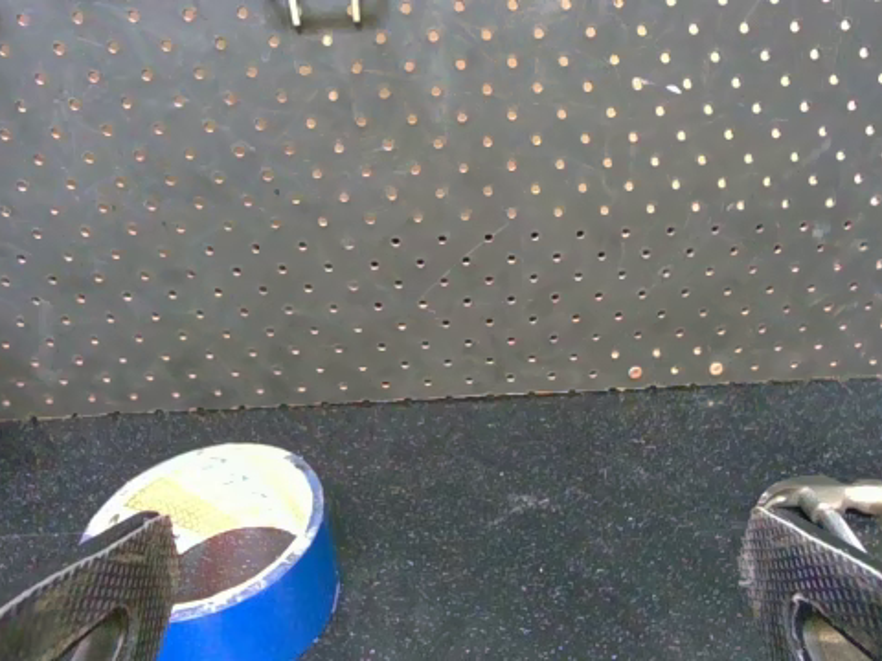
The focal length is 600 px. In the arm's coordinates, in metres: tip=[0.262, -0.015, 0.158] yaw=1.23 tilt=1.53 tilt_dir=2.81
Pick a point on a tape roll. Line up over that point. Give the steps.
Tape roll: pixel (237, 489)
Spot straight below the gripper: below the image
Offset right in the image: about -0.111 m
Offset up in the image: about 0.135 m
Image right, in the arm's axes = (cos(yaw), sin(yaw)) = (cos(1.23), sin(1.23)) = (0.334, 0.942)
Image up, in the arm's axes = (-sin(yaw), cos(yaw)) = (-0.942, 0.334)
Move = offset right * image right + offset up * image up = -0.111 * (0.334, 0.942) + 0.135 * (-0.942, 0.334) = (-0.164, -0.059) m
Goal = tip + move = (0.262, -0.015) + (-0.164, -0.059) = (0.098, -0.074) m
Distance to move = sqrt((-0.164)^2 + (-0.059)^2) = 0.174 m
Lined up to begin with (within 0.02 m)? 0.174 >= 0.02, so no
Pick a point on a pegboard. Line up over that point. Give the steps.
Pegboard: pixel (467, 199)
Spot straight below the gripper: below the image
Offset right in the image: about -0.002 m
Offset up in the image: about 0.240 m
Image right, in the arm's axes = (cos(yaw), sin(yaw)) = (cos(1.23), sin(1.23)) = (0.334, 0.942)
Image up, in the arm's axes = (-sin(yaw), cos(yaw)) = (-0.942, 0.334)
Move = offset right * image right + offset up * image up = -0.002 * (0.334, 0.942) + 0.240 * (-0.942, 0.334) = (-0.227, 0.078) m
Goal = tip + move = (0.262, -0.015) + (-0.227, 0.078) = (0.035, 0.063) m
Distance to move = sqrt((-0.227)^2 + 0.078^2) = 0.240 m
Lined up to begin with (within 0.02 m)? 0.240 >= 0.02, so no
